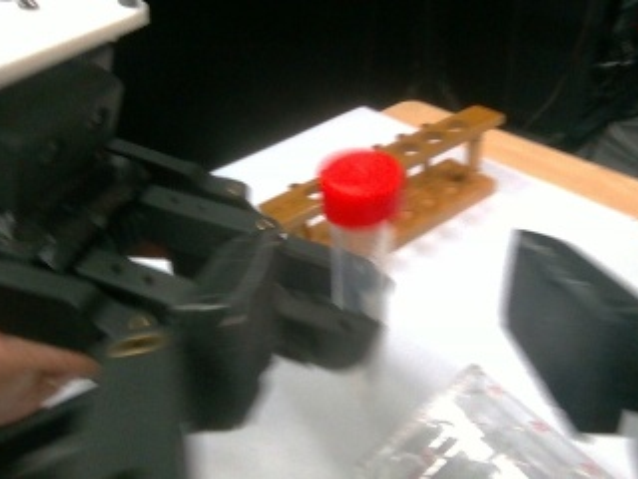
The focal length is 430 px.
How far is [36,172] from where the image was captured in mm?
132

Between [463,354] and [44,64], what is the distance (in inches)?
11.16

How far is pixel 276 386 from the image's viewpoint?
30.8 cm

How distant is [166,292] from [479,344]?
0.248 metres

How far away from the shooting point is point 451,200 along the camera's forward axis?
418mm

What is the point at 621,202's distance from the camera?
42.8 centimetres

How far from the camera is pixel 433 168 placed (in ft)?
1.527

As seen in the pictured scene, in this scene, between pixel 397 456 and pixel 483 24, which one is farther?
pixel 483 24

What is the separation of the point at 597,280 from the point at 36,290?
13.0cm

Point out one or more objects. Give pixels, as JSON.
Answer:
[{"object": "wooden rack", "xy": [405, 190]}]

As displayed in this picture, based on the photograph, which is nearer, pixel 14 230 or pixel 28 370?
pixel 14 230

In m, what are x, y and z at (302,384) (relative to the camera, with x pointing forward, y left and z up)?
(0.306, 0.011, -0.102)

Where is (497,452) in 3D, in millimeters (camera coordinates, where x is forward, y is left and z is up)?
(184, -78, -93)

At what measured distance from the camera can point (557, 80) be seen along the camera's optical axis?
53.29 inches

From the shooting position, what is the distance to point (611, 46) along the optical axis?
1.550 metres

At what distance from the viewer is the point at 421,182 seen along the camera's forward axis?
0.448 meters

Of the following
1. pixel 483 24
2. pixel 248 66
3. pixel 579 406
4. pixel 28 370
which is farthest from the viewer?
pixel 483 24

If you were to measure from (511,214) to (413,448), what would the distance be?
11.33 inches
